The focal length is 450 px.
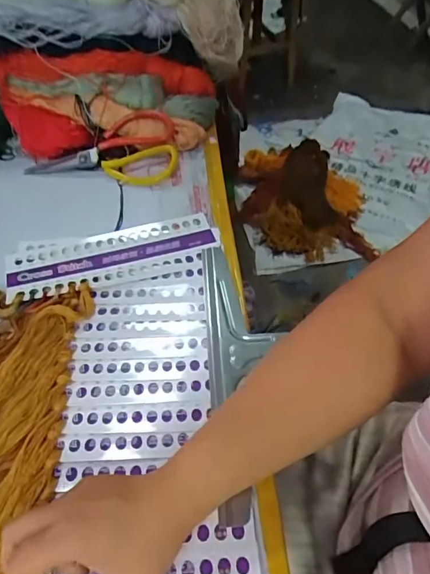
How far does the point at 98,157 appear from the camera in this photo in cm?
62.5

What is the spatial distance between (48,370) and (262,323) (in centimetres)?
81.7

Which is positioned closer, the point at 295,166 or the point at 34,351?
the point at 34,351

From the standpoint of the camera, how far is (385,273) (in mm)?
329

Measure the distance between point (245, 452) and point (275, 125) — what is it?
1592 mm

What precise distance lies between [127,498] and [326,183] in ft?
4.419

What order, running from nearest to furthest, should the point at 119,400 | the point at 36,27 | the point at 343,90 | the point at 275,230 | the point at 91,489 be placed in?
the point at 91,489 < the point at 119,400 < the point at 36,27 < the point at 275,230 < the point at 343,90

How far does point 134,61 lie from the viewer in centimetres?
66.3

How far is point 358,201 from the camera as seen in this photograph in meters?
1.488

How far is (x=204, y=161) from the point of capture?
25.08 inches

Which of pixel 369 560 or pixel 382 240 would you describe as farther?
pixel 382 240

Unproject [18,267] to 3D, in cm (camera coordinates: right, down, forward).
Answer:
(-22.3, -2.2, 51.0)

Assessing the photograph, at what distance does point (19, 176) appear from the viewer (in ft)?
2.061

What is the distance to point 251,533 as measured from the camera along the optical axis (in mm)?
344

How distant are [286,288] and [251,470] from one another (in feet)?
3.063

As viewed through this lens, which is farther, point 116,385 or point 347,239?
point 347,239

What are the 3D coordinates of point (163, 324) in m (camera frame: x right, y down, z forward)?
(-0.053, 0.039, 0.463)

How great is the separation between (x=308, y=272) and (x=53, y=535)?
1072 millimetres

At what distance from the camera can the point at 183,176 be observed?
63.0cm

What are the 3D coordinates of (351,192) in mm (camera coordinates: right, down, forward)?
(447, -311, 1503)

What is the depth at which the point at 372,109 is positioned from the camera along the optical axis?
1728mm

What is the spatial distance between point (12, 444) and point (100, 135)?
0.435 metres

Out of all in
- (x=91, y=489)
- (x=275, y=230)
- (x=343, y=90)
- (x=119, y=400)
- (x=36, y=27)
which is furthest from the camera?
(x=343, y=90)
